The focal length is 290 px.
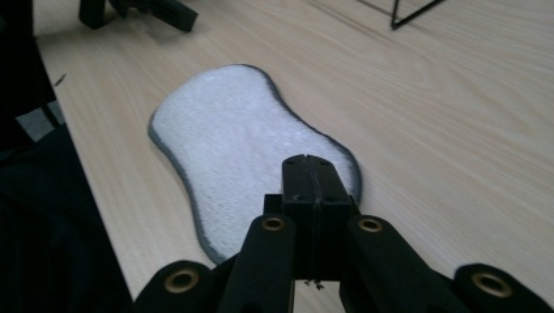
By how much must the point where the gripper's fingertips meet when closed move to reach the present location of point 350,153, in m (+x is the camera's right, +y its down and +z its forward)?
(0.036, -0.008, 0.058)

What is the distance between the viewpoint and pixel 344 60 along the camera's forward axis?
0.234 metres

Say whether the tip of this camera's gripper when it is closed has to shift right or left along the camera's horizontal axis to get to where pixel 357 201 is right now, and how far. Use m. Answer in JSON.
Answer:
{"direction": "right", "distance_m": 0.036}

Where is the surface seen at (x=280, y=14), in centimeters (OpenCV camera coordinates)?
(0.4, -14.4, 28.8)

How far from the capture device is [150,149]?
8.36 inches

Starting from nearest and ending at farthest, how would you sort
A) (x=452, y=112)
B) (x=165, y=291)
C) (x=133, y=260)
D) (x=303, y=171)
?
(x=165, y=291) < (x=303, y=171) < (x=133, y=260) < (x=452, y=112)

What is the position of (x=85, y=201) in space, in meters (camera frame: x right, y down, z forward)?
(-0.190, 0.045, 0.280)

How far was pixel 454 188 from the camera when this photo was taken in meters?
0.159

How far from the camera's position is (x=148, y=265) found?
0.161 m

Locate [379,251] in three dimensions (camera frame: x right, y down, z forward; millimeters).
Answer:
(22, 20, 60)

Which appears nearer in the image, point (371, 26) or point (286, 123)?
point (286, 123)

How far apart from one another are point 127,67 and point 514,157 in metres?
0.322

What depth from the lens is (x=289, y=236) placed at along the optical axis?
0.065m

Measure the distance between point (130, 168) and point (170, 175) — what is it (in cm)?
3.4

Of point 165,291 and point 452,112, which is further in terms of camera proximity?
point 452,112

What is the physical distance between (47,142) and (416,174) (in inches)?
14.86

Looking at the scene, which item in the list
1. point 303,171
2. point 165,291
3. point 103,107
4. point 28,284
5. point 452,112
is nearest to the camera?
point 165,291

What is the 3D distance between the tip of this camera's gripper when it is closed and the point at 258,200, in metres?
0.060

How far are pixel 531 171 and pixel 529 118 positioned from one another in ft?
0.135

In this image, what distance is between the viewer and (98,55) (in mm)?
304

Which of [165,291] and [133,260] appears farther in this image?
[133,260]

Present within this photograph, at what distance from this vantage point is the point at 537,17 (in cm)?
22.6

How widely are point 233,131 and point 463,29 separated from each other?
8.16 inches

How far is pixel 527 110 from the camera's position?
180 mm

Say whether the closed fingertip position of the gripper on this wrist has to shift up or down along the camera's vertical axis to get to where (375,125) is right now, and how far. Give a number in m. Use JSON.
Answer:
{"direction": "up", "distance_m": 0.027}

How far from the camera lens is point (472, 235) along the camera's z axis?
144 millimetres

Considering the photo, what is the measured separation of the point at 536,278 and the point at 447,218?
0.136ft
